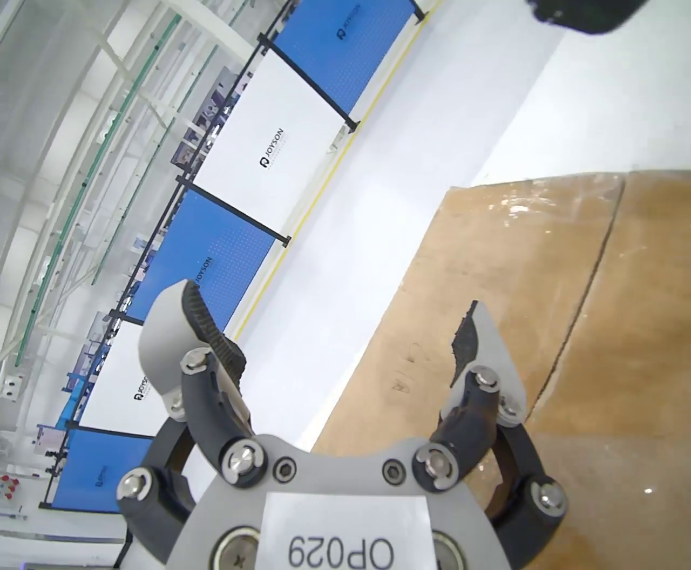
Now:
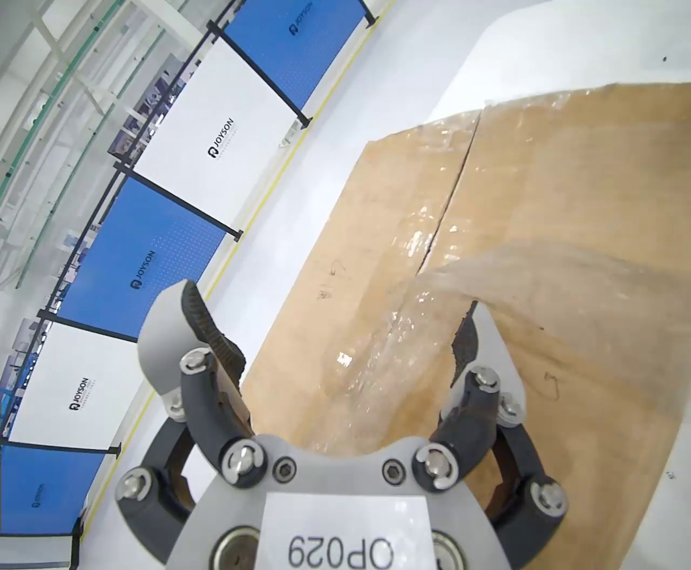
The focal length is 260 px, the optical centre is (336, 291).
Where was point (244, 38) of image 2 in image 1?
[292, 47]
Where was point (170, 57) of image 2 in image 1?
[224, 70]
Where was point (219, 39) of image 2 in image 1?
[269, 50]
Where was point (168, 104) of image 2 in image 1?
[224, 116]
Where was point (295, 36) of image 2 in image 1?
[342, 40]
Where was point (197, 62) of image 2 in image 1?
[250, 74]
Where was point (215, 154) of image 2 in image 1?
[266, 164]
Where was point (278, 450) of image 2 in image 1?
on the gripper
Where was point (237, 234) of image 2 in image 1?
[286, 240]
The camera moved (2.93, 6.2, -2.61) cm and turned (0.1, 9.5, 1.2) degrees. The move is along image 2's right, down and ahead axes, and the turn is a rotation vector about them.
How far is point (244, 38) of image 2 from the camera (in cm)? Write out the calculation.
Match in image 1: (292, 47)
Lens distortion: too large to triangulate
Estimated depth ≈ 215.6 cm
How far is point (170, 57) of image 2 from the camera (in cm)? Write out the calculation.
Match in image 1: (224, 70)
Lens distortion: too large to triangulate
Estimated depth ≈ 788.9 cm
